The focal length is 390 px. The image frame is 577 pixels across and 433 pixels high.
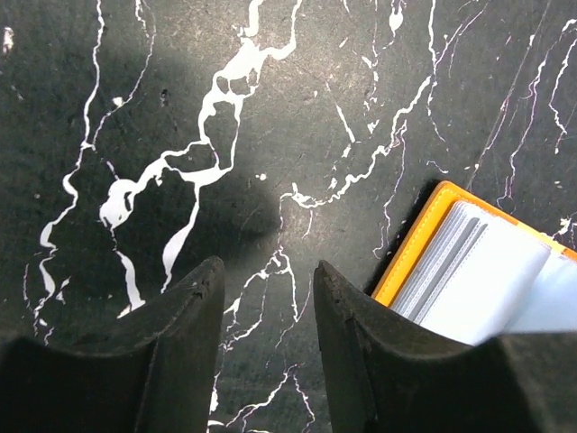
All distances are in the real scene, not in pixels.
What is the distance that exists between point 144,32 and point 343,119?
0.270 feet

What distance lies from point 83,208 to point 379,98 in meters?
0.127

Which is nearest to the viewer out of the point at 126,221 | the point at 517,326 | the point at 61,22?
the point at 61,22

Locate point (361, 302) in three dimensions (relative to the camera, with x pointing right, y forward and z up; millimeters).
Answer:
(19, 100, -22)

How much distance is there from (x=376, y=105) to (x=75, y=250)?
136mm

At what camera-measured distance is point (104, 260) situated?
154mm

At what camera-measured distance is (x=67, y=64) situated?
129mm

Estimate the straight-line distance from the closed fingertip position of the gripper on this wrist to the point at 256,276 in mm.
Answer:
29

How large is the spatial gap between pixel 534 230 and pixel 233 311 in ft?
0.543

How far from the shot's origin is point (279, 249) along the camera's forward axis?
0.175 m

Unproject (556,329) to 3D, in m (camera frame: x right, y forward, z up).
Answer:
(0.159, 0.234, -0.067)

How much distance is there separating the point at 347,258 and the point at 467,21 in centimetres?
11.4

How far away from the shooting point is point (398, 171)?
0.590 feet

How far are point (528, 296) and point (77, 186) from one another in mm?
228

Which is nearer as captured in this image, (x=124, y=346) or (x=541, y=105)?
(x=124, y=346)

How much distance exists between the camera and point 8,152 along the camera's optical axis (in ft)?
0.433

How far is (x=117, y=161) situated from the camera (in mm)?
144

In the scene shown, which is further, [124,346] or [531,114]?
[531,114]

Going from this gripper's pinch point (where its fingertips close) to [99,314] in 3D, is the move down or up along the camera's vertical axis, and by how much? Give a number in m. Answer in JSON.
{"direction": "down", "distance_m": 0.022}

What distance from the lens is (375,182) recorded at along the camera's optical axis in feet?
0.585

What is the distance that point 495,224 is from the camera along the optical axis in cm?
18.4

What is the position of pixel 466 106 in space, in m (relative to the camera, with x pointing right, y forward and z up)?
(0.080, 0.179, 0.050)

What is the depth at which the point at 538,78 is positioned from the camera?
185 mm

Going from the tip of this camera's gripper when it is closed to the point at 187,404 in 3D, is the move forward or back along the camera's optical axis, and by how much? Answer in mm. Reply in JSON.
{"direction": "back", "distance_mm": 63}

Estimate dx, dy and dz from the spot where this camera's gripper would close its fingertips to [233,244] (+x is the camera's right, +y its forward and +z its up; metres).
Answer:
(-0.016, 0.019, 0.007)

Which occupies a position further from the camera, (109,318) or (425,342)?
(109,318)

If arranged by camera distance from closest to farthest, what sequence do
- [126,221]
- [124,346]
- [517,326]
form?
[124,346], [126,221], [517,326]
